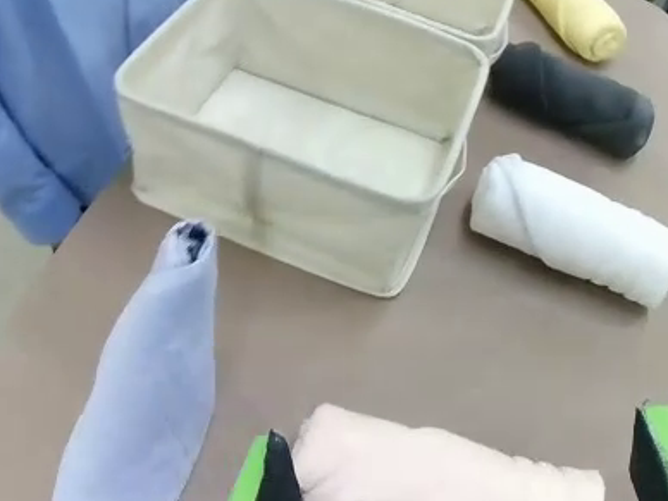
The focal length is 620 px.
Depth-wise, how much farther is the spot at pixel [538, 92] than the spot at pixel [50, 408]?
[A] 694 mm [B] 220 mm [C] 391 mm
Answer:
B
Depth-wise, how much farther is the spot at pixel [441, 217] than the pink rolled towel near [451, 488]?
[A] 1011 mm [B] 479 mm [C] 227 mm [D] 108 mm
Answer:
C
Depth-wise, how much farther is the spot at pixel [643, 296] than the spot at pixel [243, 450]?
[A] 176 mm [B] 87 mm
Answer:
B
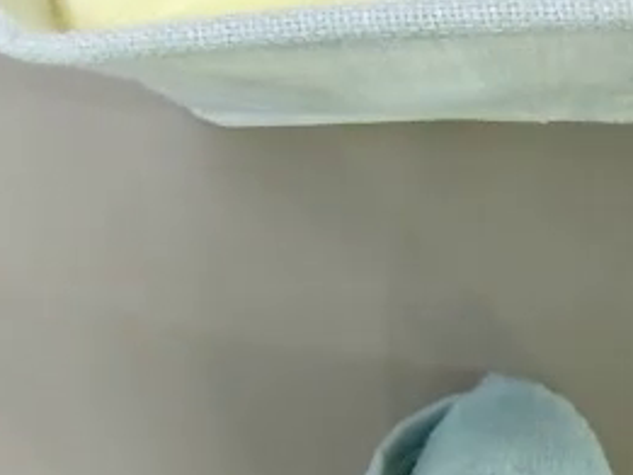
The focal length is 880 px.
Depth-wise, how much farther is the spot at pixel [124, 71] than the spot at pixel [391, 25]?
[A] 146 mm [B] 69 mm [C] 33 mm [D] 307 mm
Answer:
C
Depth-wise, how much farther is the spot at pixel [78, 342] than the spot at pixel [510, 83]?
[A] 159 mm [B] 111 mm
Answer:
B
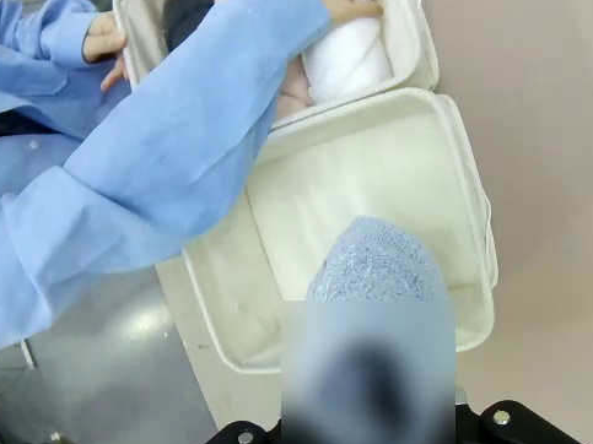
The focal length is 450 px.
Depth-wise, how much farther is the white roll near [346, 57] than the spot at pixel [526, 420]?
[A] 283 mm [B] 609 mm
Answer:
A
Depth-wise, how much farther is the spot at pixel [260, 310] than the spot at pixel [538, 142]?
[A] 196 mm [B] 69 mm [C] 116 mm [D] 332 mm
Answer:
C
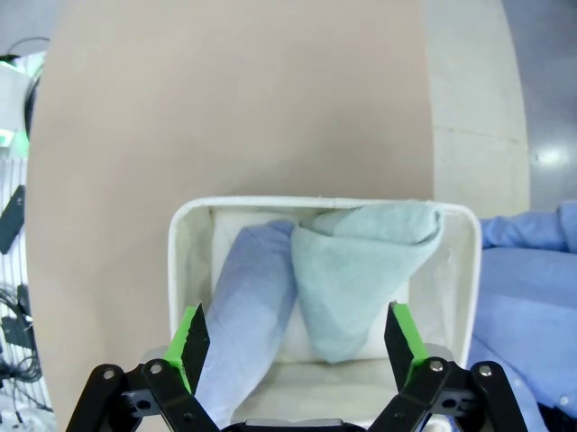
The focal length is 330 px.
Depth-wise, how much farther is the spot at pixel [47, 251] than the teal-green towel near [361, 271]?
[A] 53 mm [B] 239 mm [C] 25 mm [D] 112 mm
Answer:
D
Depth-wise, how much farther is the spot at pixel [464, 197] than the spot at pixel [521, 418]?
[A] 1288 mm [B] 835 mm [C] 1987 mm [D] 3064 mm
Answer:
A
